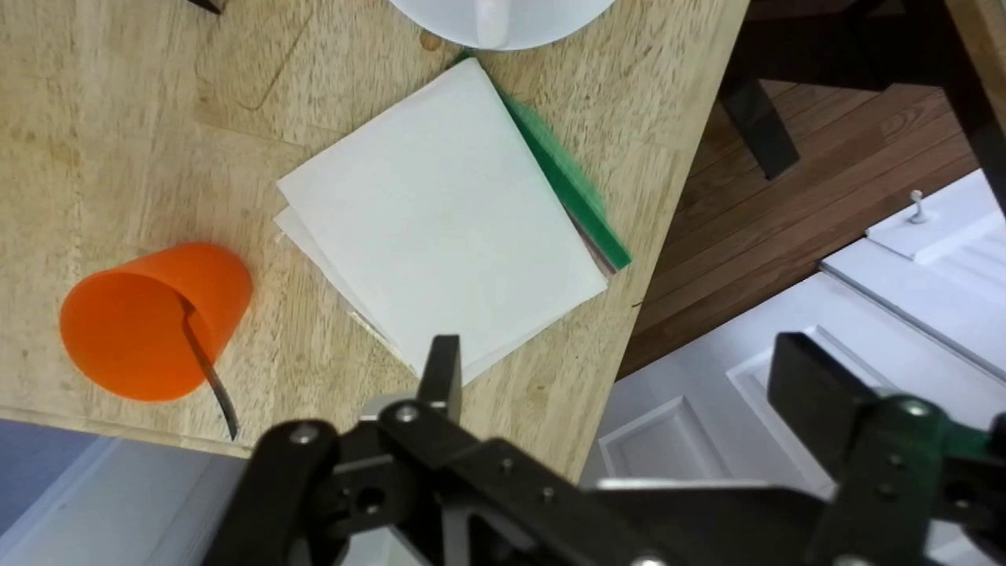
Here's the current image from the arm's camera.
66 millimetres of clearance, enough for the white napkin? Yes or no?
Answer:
No.
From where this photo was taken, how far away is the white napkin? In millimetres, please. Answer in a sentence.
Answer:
The depth at the white napkin is 361 millimetres.
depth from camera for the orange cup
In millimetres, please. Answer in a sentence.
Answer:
The orange cup has a depth from the camera of 309 millimetres.
